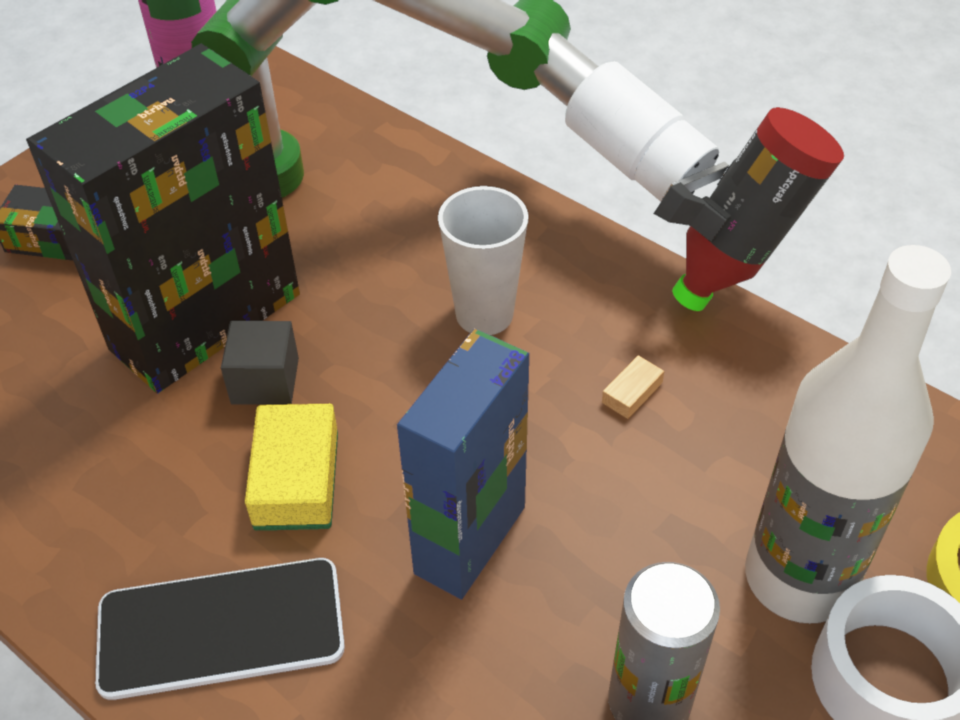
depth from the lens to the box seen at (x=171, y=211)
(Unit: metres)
The box seen at (x=171, y=211) is at a depth of 0.828 meters.
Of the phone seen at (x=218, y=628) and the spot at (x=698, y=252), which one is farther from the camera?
Comparing the spot at (x=698, y=252) with the phone seen at (x=218, y=628), the object at greater depth is the spot at (x=698, y=252).
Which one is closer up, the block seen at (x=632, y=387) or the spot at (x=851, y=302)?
Comparing the block seen at (x=632, y=387) and the spot at (x=851, y=302), the smaller distance from the camera belongs to the block seen at (x=632, y=387).
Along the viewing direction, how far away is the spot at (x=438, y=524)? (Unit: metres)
The spot at (x=438, y=524) sits 0.745 meters from the camera.
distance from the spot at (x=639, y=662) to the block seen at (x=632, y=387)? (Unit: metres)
The spot at (x=639, y=662) and the block seen at (x=632, y=387) are 0.280 meters apart.
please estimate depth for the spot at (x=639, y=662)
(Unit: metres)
From where the picture was taken, the spot at (x=639, y=662) is about 0.668 meters away.
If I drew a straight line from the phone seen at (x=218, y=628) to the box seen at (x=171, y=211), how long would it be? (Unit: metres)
The estimated distance from the box seen at (x=171, y=211) to the phone seen at (x=218, y=628) is 0.289 meters.
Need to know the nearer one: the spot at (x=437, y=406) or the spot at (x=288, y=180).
Between the spot at (x=437, y=406) and the spot at (x=288, y=180), the lens is nearest to the spot at (x=437, y=406).
